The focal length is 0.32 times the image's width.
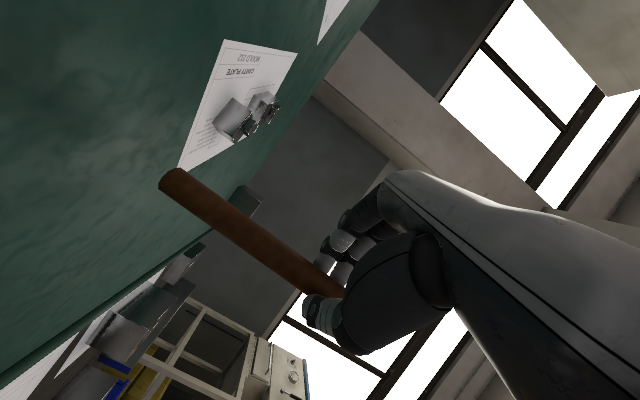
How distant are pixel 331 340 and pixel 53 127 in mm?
2622

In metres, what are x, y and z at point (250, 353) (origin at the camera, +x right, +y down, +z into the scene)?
(-0.485, 1.072, 1.588)

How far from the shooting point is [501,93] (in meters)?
2.266

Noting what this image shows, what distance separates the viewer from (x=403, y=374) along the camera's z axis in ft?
8.074

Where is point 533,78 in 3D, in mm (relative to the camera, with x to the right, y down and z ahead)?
(2158, -1228, 2298)

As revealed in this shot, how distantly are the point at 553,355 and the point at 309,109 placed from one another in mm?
2061

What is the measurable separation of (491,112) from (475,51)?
1.953ft

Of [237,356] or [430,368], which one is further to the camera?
[430,368]

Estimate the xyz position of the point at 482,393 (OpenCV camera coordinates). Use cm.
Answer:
(180.1, 214.4, 251.9)

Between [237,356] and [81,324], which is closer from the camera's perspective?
[81,324]

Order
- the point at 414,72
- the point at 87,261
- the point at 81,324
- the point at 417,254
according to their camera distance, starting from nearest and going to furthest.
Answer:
the point at 417,254 < the point at 87,261 < the point at 81,324 < the point at 414,72

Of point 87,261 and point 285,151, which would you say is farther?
point 285,151

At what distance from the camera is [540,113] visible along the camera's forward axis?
2351 millimetres

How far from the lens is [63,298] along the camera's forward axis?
28.0 centimetres

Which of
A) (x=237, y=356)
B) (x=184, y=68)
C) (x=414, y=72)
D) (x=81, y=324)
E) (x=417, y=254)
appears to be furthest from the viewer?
(x=414, y=72)

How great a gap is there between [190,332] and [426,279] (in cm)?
177.5

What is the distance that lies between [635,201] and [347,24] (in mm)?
3710

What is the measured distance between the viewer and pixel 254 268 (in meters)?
2.024

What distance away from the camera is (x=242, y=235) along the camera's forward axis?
20.6 cm

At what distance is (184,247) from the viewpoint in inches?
28.58

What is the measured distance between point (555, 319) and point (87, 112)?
0.827 ft

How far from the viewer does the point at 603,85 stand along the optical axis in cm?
148.0

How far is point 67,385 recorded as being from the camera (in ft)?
2.032
